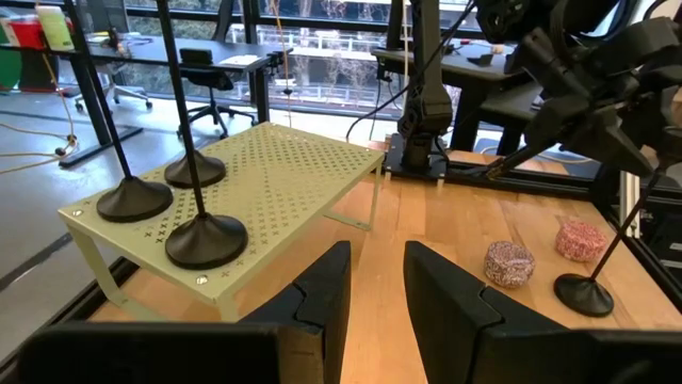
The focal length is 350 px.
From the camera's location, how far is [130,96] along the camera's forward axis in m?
3.653

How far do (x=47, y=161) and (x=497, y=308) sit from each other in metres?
3.294

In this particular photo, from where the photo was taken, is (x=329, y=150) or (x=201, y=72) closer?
(x=329, y=150)

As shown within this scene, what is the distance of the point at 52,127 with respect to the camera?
3017 mm

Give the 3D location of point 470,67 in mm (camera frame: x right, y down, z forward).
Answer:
(376, -380, 1022)

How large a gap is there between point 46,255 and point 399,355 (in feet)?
6.633

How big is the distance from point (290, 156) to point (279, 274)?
0.163 metres

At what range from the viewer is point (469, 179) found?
27.86 inches

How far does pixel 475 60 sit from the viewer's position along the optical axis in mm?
1097

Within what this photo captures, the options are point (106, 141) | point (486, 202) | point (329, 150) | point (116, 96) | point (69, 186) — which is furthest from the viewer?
point (116, 96)

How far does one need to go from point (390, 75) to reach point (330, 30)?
7.635 feet

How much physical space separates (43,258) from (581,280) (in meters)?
2.168

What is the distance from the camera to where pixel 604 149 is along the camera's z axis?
357mm

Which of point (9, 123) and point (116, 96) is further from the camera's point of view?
point (116, 96)

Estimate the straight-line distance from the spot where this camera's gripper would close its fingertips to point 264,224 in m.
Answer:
0.247

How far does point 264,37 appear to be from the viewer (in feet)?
11.036

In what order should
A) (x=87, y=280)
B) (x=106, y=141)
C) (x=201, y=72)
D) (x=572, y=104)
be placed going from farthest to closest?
(x=106, y=141)
(x=201, y=72)
(x=87, y=280)
(x=572, y=104)

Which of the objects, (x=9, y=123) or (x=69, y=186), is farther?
(x=9, y=123)

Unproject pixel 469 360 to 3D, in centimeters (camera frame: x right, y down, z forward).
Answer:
(2.3, 3.0, 6.2)

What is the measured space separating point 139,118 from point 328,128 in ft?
6.096

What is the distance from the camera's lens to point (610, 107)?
0.357 m

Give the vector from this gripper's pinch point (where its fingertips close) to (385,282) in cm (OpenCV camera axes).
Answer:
(4.6, 9.9, 36.3)

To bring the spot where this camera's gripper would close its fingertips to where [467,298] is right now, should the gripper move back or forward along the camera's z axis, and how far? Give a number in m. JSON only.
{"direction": "back", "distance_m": 0.041}

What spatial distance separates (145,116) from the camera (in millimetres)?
3397

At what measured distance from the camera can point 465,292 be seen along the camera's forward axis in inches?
2.79

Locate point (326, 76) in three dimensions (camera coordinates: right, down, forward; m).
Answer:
(-0.175, -1.186, 3.428)

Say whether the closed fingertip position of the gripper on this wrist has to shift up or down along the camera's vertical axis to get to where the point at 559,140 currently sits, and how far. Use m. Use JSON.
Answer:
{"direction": "up", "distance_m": 0.080}
